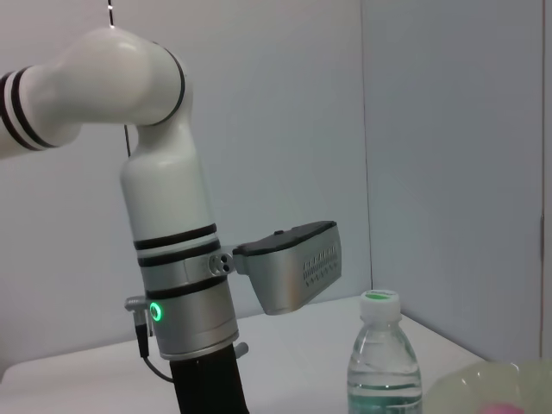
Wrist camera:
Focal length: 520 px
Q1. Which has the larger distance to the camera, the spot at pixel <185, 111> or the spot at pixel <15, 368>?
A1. the spot at pixel <15, 368>

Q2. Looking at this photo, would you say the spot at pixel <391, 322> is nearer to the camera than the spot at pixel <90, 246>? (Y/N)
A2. Y

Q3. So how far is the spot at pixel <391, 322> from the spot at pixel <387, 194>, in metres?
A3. approximately 0.48 m

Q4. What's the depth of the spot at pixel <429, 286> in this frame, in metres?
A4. approximately 0.79 m

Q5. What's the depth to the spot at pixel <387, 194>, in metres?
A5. approximately 0.87 m

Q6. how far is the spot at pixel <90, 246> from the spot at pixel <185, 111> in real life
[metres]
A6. approximately 0.48 m

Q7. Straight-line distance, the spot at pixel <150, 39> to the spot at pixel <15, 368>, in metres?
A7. approximately 0.51 m

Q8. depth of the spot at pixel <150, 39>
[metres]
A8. approximately 0.78 m

